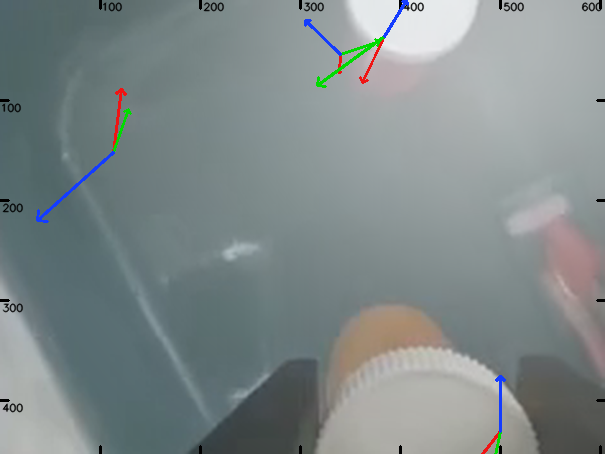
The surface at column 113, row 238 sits 225mm from the camera.
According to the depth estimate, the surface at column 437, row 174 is 224mm from the camera.
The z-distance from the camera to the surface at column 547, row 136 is 216mm.
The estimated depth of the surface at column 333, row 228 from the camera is 225mm.
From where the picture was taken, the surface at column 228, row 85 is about 225mm away.
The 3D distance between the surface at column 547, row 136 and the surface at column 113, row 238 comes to 118mm.
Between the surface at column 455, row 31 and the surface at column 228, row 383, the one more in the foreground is the surface at column 455, row 31.
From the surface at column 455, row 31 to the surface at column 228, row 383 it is 113mm.
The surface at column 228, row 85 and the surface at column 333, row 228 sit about 47mm from each other.
